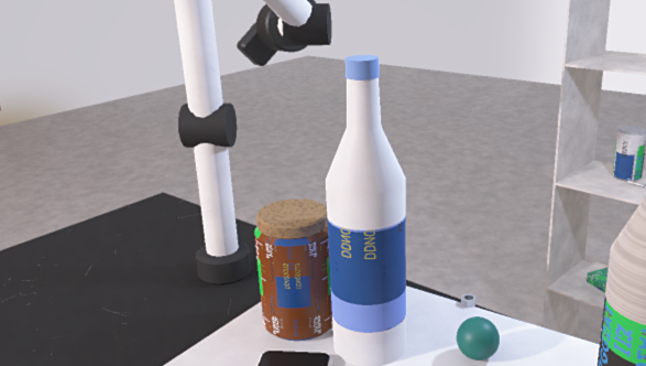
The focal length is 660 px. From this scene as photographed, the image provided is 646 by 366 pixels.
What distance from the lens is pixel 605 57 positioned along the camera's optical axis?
153.7cm

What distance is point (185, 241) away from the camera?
964 millimetres

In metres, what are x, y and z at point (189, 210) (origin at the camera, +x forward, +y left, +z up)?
(1.077, 0.215, -0.044)

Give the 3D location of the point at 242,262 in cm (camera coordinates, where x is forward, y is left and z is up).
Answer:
(83.9, 10.1, -10.1)

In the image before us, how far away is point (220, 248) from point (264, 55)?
0.995 feet

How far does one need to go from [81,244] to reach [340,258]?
50.3cm

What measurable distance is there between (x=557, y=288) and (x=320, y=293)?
3.846 ft

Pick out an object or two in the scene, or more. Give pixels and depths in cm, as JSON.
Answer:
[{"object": "jar", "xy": [294, 269], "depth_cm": 67.4}, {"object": "bottle", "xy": [367, 229], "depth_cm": 60.9}]

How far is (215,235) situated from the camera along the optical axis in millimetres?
827

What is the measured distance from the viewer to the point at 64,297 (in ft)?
2.727

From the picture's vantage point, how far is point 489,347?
640 millimetres

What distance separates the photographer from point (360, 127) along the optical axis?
59.8 cm

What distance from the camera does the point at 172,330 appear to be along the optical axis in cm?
74.8

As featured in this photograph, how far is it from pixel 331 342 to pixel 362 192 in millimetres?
196

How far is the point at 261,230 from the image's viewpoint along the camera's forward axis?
0.682m
